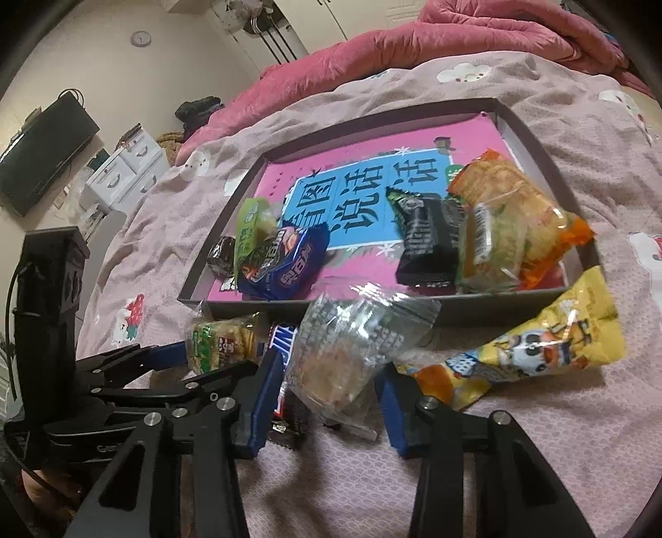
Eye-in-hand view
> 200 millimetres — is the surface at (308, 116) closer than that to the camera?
no
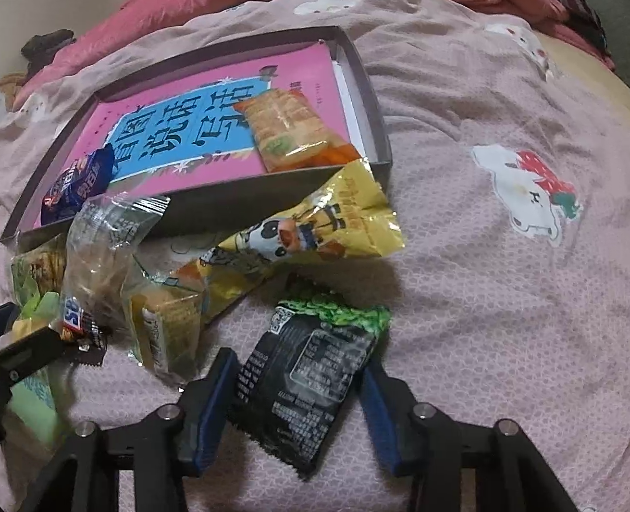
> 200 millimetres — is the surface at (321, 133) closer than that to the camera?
yes
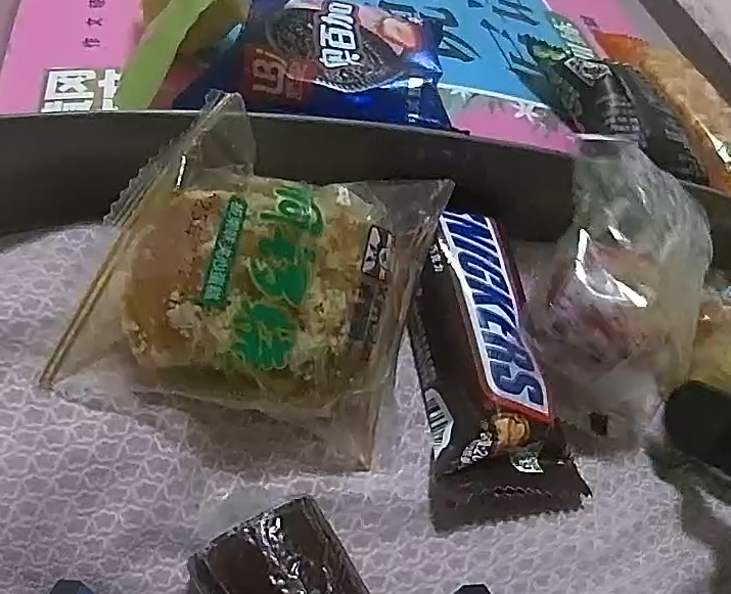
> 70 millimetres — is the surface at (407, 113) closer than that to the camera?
no
